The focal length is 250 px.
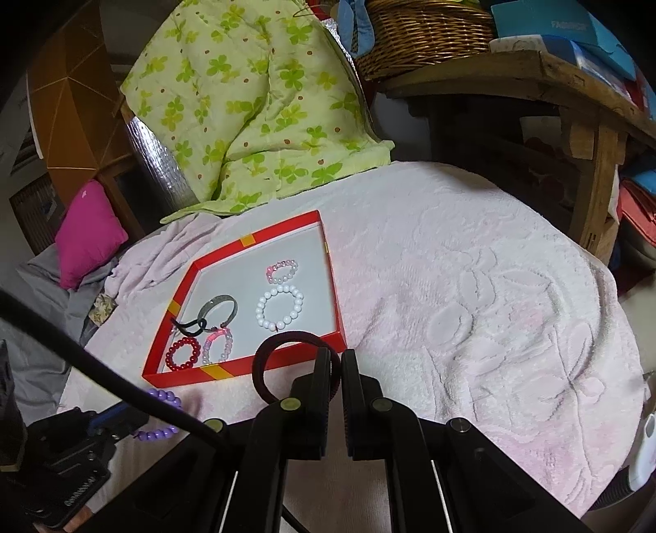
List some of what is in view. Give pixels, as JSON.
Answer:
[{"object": "dark round hair tie", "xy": [287, 335]}, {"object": "purple bracelet", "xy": [164, 398]}, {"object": "black cable", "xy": [103, 369]}]

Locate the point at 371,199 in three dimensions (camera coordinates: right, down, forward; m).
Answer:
(0.075, -0.173, 0.461)

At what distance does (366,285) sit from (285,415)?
230 mm

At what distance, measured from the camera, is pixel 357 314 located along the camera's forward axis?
0.265 m

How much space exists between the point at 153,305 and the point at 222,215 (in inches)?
15.11

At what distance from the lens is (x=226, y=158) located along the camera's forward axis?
78.0 cm

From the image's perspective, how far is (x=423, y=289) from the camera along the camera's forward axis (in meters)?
0.260

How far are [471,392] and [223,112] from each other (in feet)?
3.286

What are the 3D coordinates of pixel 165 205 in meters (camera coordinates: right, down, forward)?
(-0.800, -0.399, 0.962)

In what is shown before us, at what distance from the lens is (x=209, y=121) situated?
690 mm

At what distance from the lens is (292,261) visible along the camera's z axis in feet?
1.173

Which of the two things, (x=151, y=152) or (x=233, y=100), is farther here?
(x=151, y=152)

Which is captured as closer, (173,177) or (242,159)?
(242,159)

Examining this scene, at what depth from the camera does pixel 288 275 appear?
33.5cm

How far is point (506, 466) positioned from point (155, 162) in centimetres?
131.7

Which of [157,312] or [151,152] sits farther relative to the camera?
[151,152]

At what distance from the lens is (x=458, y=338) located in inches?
8.00

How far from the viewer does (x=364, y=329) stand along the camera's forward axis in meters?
0.247
